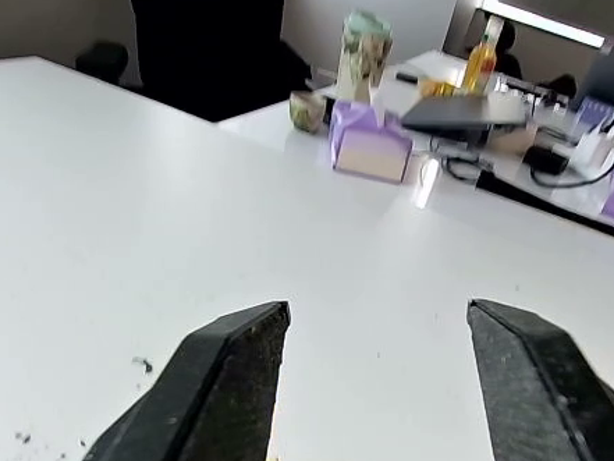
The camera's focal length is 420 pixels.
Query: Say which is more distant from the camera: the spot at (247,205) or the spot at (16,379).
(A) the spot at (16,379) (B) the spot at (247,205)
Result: B
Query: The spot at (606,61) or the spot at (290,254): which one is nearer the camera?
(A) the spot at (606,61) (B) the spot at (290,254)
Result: B
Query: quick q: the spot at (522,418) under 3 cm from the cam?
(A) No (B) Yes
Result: A
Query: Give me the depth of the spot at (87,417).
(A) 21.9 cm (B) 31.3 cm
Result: A
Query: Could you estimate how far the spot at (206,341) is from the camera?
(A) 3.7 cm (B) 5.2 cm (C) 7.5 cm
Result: C
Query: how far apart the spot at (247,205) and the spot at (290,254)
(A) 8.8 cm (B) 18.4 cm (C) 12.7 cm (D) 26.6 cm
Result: A
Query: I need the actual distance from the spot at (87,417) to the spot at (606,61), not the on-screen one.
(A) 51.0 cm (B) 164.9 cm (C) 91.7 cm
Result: B
